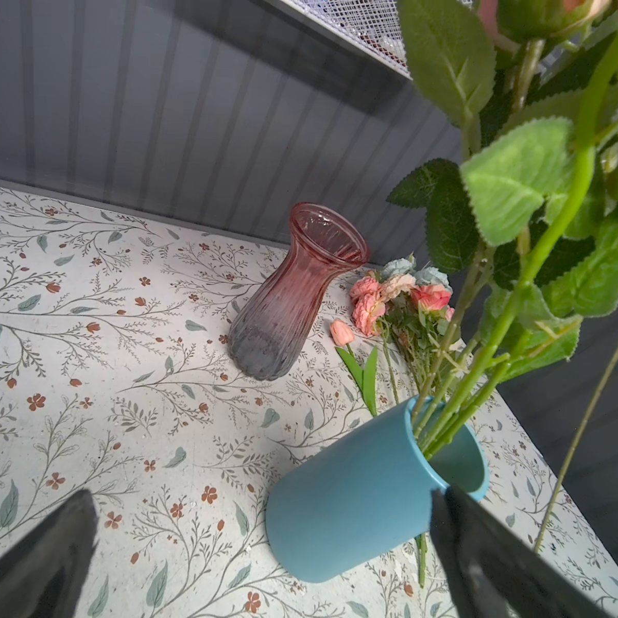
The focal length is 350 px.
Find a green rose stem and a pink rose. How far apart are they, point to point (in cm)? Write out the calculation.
Green rose stem: pixel (576, 191), depth ≈ 12.8 cm
Pink rose: pixel (370, 307), depth ≈ 64.2 cm
Difference in the image plane ≈ 8.7 cm
Depth difference = 64.2 - 12.8 = 51.4 cm
Straight-line distance = √(difference in the image plane² + depth difference²) = √(8.7² + 51.4²) = 52.1 cm
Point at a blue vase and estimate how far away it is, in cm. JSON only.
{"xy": [349, 505], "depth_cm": 26.9}
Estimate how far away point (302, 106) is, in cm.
58.0
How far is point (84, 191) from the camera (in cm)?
59.7
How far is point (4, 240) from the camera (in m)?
0.458
